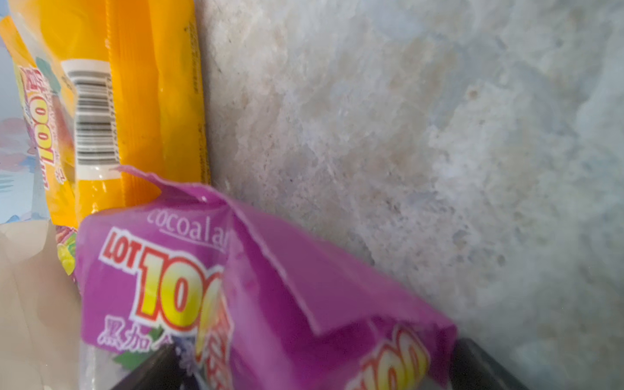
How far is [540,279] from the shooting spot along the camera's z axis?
77 millimetres

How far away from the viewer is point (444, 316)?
0.09 metres

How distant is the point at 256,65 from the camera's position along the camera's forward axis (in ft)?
0.46

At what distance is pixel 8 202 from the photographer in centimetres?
62.5

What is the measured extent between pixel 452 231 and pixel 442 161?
0.02m

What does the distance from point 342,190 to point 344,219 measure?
11 millimetres

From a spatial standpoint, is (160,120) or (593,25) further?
(160,120)

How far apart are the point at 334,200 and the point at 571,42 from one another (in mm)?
83

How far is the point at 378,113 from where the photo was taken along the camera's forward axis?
103 mm

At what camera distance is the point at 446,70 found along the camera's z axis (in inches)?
3.43

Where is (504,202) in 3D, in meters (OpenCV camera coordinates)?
(0.055, 0.002, 0.081)

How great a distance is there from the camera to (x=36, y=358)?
0.29 meters

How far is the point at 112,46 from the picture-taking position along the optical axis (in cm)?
12.3

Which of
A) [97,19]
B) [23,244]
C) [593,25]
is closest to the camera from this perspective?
[593,25]

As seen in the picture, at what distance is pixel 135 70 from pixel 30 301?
32.8 cm

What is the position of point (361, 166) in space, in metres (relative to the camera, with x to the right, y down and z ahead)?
(0.019, -0.010, 0.110)

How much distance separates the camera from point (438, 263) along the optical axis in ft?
0.31

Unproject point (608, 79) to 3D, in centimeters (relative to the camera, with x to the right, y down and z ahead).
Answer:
(6.9, -2.5, 6.5)

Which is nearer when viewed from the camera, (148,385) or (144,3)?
(148,385)

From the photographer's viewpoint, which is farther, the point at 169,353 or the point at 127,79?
the point at 127,79

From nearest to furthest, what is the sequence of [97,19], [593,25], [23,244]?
[593,25] → [97,19] → [23,244]

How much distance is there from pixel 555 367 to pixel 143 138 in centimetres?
16.8

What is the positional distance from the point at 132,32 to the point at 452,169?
140 millimetres
